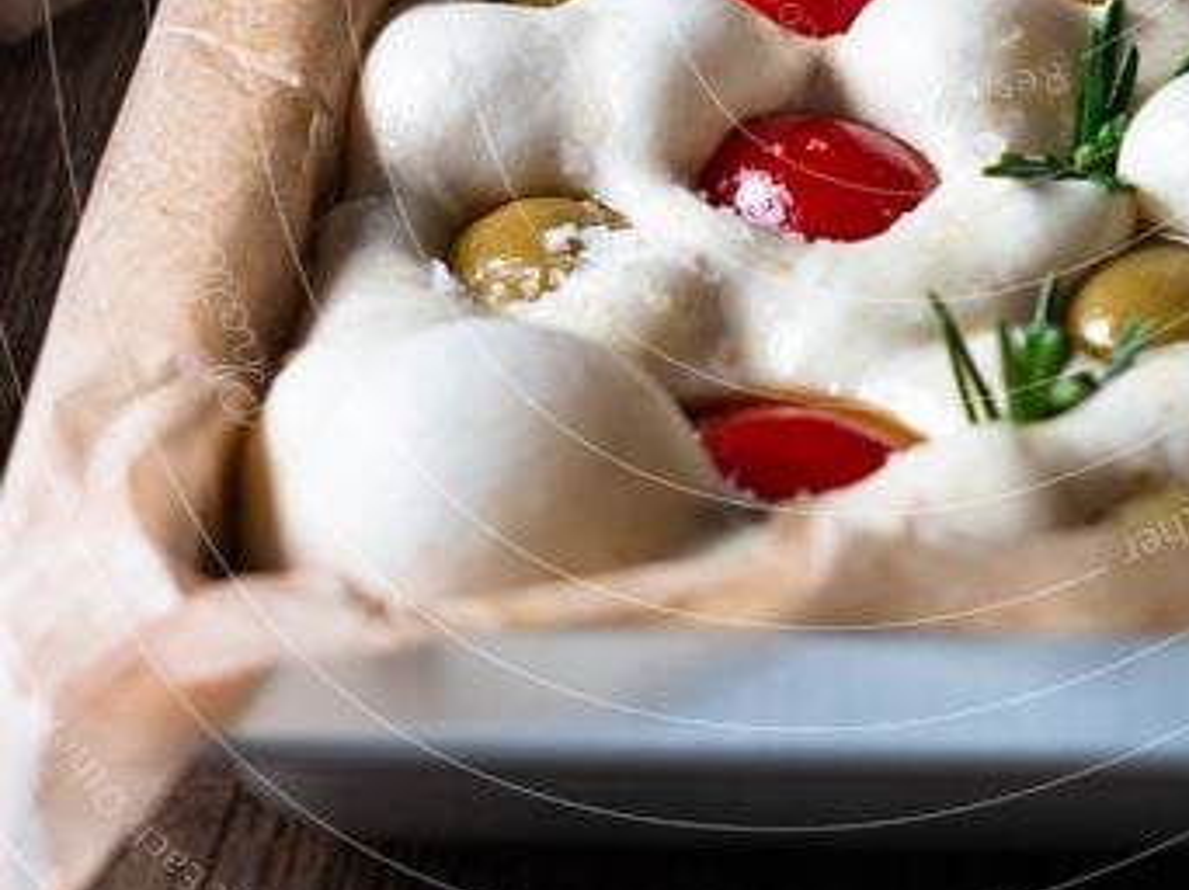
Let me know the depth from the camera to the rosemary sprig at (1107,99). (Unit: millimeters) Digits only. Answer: 676
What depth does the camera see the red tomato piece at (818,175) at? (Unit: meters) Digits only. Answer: 0.672
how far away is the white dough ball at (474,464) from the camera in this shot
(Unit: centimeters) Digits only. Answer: 61.7
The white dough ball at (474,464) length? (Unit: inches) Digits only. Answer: 1.9
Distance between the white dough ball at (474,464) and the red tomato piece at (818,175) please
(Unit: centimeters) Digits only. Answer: 7.1
